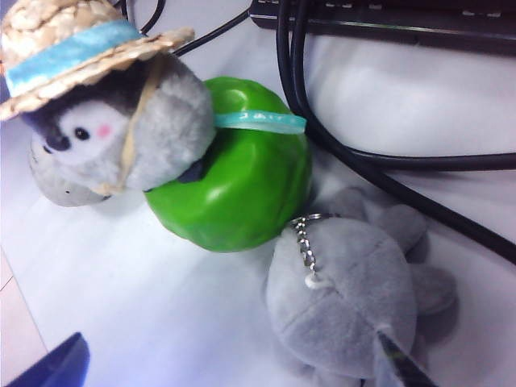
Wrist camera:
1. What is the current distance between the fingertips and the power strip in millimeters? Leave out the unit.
169
